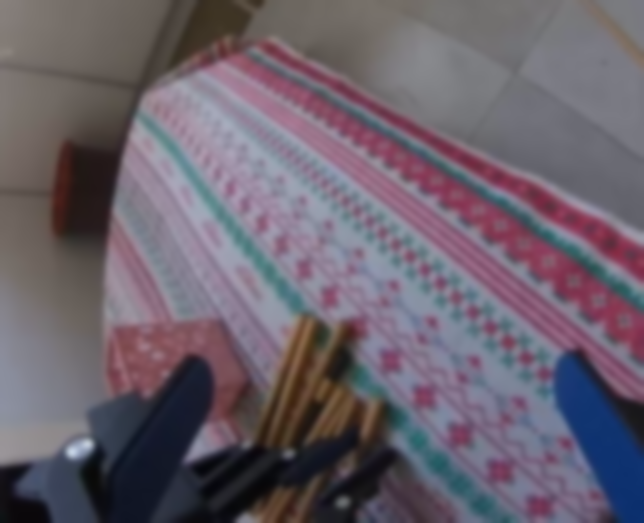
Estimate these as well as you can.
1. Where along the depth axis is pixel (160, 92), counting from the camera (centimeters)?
48.1 cm
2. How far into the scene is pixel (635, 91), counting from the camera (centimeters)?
31.9 cm
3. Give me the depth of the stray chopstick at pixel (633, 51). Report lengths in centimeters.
31.2 cm
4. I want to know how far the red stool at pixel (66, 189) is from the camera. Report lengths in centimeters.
93.1 cm
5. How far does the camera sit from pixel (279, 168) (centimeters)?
30.3 cm
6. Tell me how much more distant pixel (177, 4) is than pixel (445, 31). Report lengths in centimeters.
52.1 cm
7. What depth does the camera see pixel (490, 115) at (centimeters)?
45.0 cm
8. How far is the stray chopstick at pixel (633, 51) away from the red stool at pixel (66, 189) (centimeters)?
115.9 cm
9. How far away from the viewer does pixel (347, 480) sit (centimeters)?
21.8 cm
